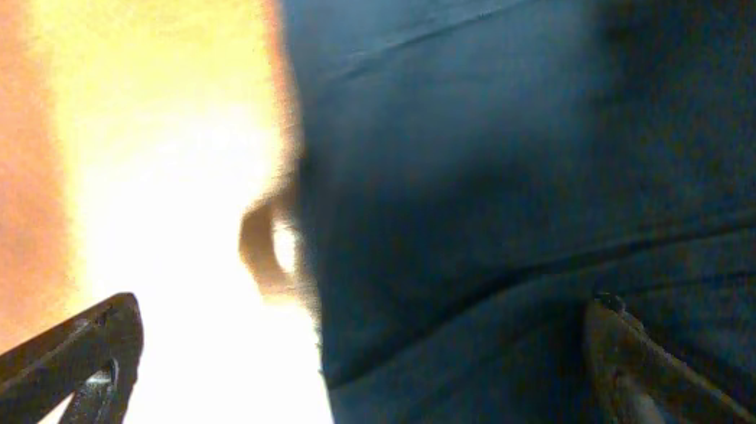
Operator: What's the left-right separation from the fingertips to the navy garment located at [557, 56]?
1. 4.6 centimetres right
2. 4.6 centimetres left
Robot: 1. 4.6 centimetres right
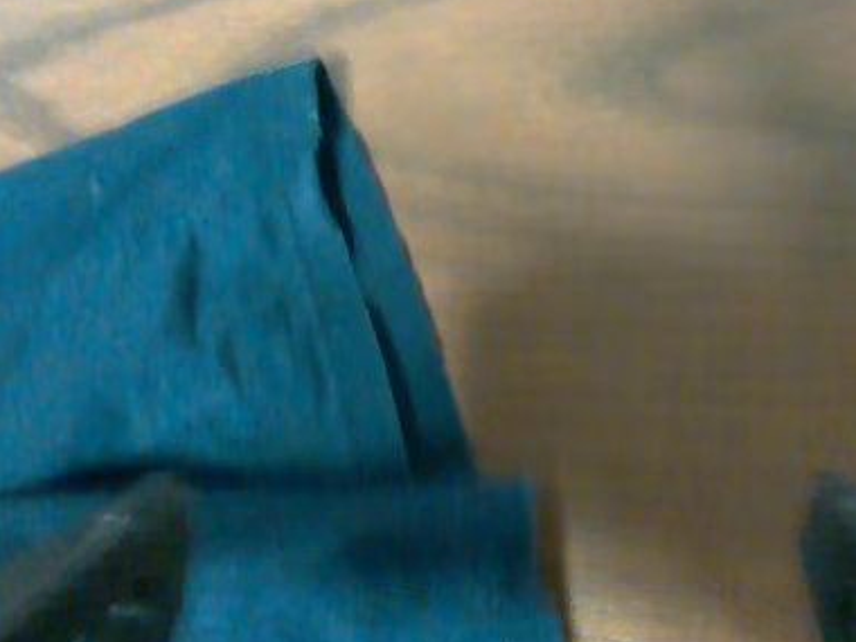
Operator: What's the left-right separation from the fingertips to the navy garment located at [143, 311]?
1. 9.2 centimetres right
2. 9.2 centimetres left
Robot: 2. 9.2 centimetres left
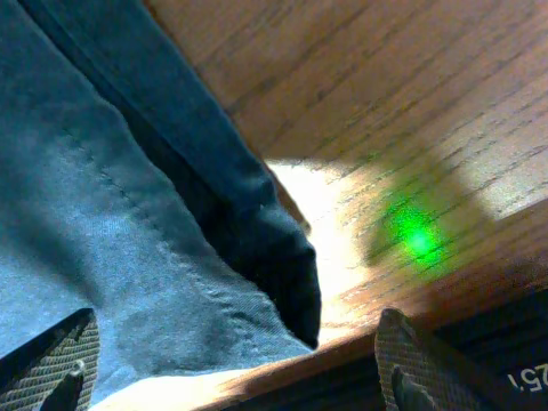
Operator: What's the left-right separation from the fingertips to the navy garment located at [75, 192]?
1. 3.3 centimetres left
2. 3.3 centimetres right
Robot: 1. 3.3 centimetres left
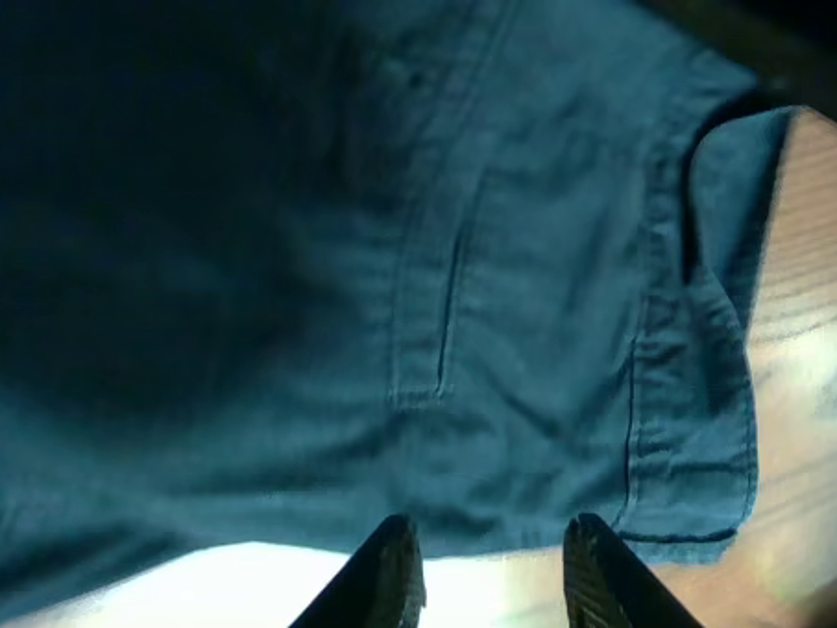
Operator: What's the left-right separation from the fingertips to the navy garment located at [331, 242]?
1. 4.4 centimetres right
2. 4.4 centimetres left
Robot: 2. 4.4 centimetres left
